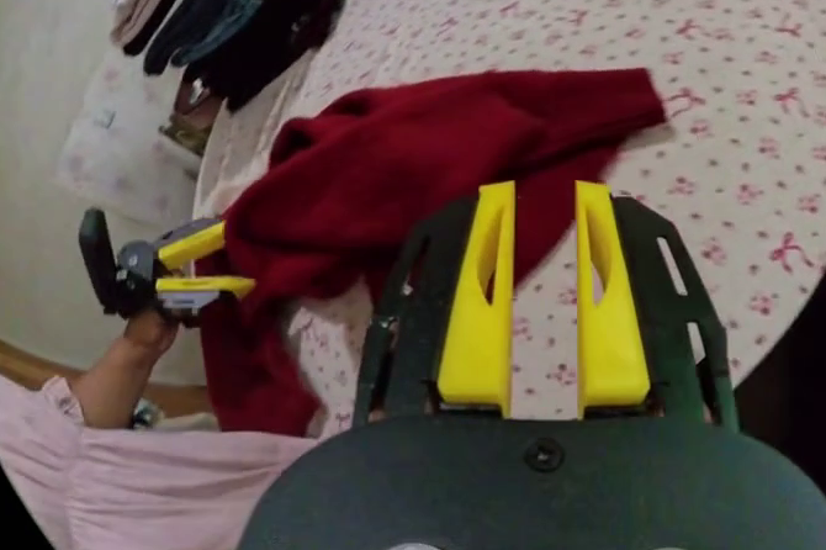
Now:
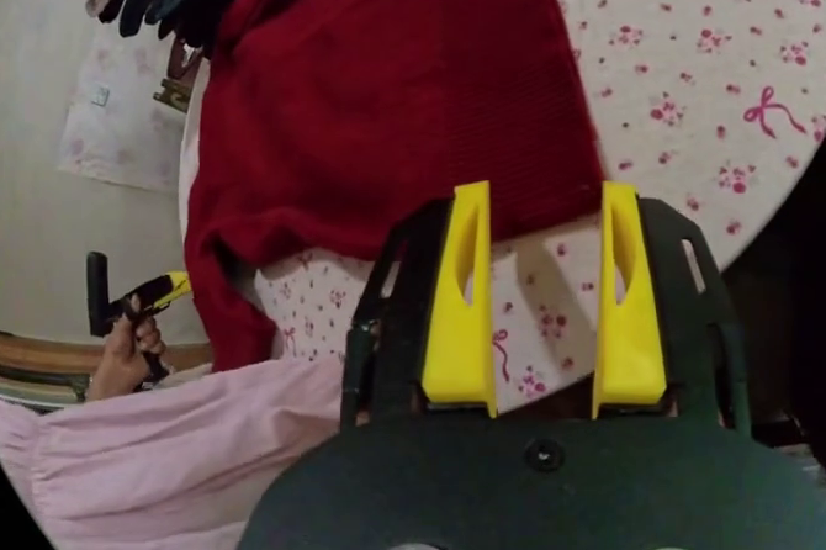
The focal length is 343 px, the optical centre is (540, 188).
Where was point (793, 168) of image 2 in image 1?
[803, 293]
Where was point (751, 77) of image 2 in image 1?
[775, 224]
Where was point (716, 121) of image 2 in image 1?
[749, 261]
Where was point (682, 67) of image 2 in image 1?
[725, 216]
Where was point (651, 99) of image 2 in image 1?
[701, 243]
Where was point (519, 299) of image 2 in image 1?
hidden
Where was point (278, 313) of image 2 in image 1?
[328, 395]
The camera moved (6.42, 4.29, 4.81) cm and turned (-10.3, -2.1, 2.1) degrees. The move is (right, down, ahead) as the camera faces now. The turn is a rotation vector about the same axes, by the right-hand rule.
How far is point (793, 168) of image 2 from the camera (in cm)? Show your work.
Match in image 1: (803, 293)
Lens distortion: too large to triangulate
Depth by eye ≈ 14.8 cm
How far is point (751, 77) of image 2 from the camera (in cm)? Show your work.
Match in image 1: (775, 224)
Lens distortion: too large to triangulate
Depth by eye ≈ 16.3 cm
